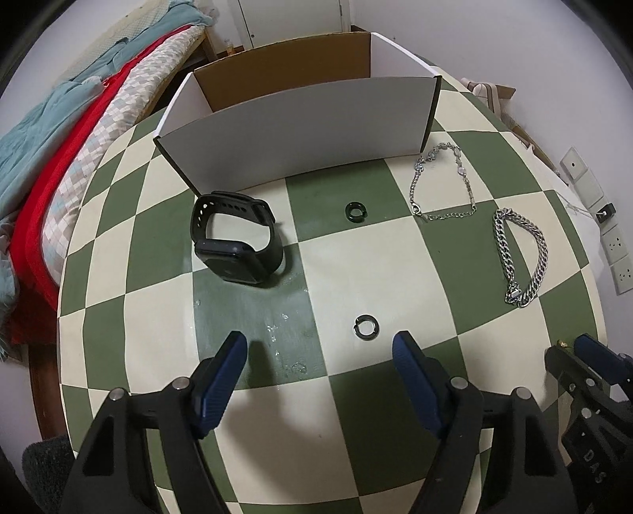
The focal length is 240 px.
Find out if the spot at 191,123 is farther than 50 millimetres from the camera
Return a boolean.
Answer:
True
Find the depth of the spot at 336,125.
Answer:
Approximately 133 millimetres.
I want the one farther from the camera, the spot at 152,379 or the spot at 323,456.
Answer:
The spot at 152,379.
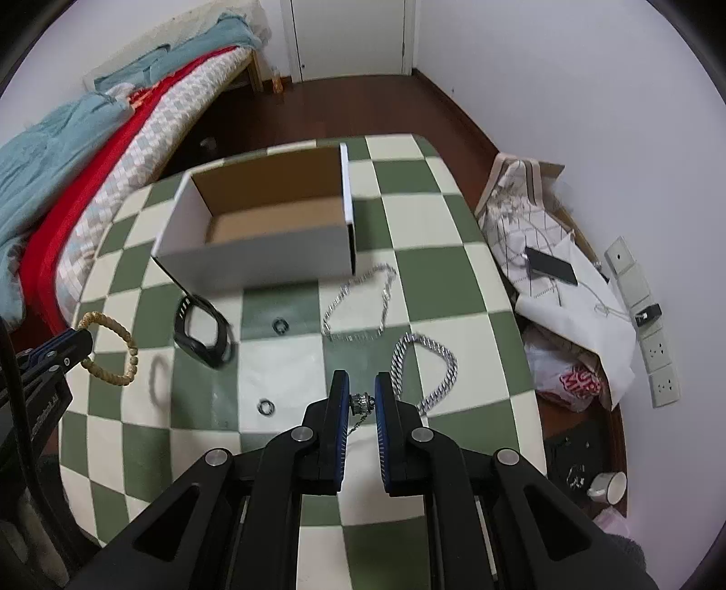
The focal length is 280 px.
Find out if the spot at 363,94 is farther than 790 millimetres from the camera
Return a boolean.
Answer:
True
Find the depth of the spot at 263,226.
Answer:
Approximately 295 millimetres.
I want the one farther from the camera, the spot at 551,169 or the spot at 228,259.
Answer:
The spot at 551,169.
